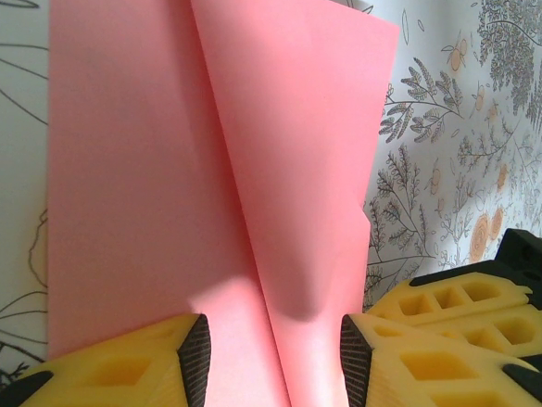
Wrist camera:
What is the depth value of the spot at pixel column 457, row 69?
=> 185 millimetres
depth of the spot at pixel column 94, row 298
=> 76 millimetres
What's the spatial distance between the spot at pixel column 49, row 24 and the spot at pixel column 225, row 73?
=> 33 millimetres
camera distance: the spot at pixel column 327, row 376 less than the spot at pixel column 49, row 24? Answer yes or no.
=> no
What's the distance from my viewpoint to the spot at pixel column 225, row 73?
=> 78 millimetres
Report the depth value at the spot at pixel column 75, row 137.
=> 68 millimetres
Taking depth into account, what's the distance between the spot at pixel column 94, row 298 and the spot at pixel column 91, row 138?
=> 33 millimetres
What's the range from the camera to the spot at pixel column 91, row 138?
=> 70 millimetres
